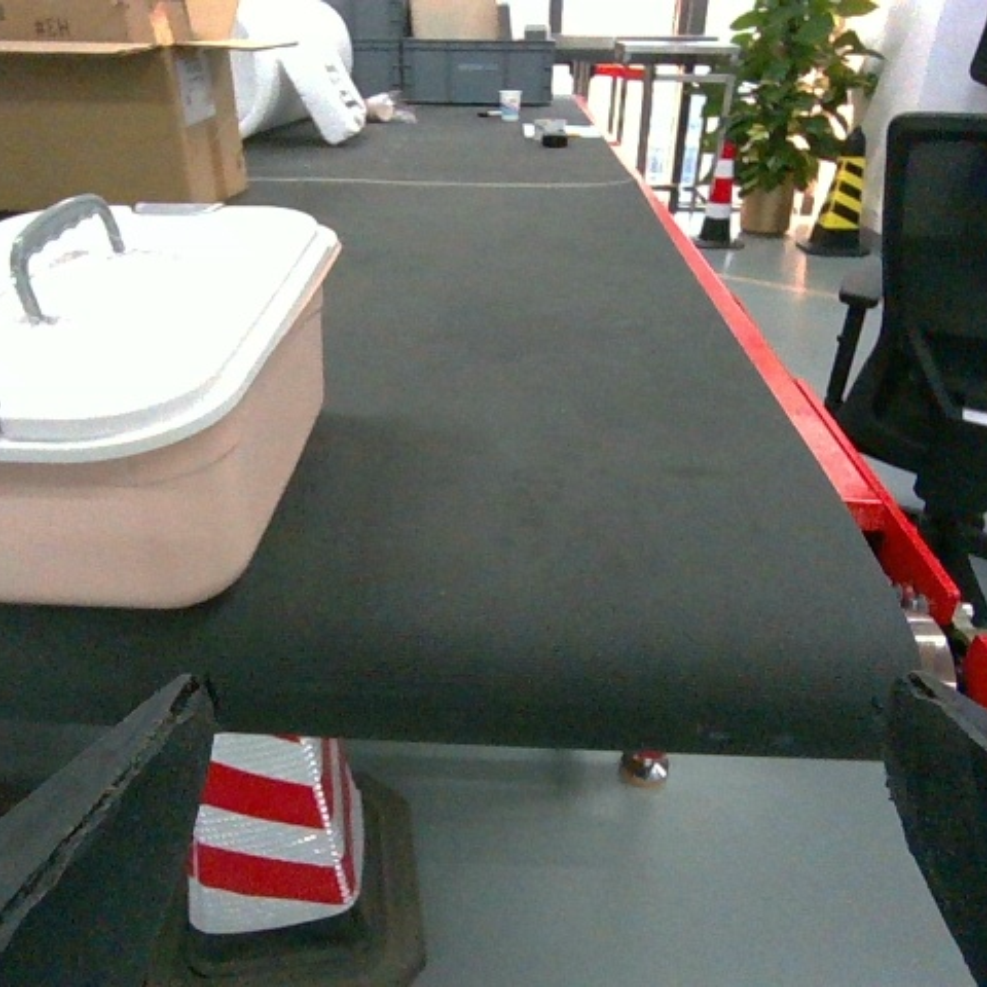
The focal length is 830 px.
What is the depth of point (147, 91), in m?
1.231
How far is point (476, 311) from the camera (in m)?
0.931
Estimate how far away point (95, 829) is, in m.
0.077
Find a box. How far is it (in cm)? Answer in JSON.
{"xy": [105, 517], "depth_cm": 41.6}
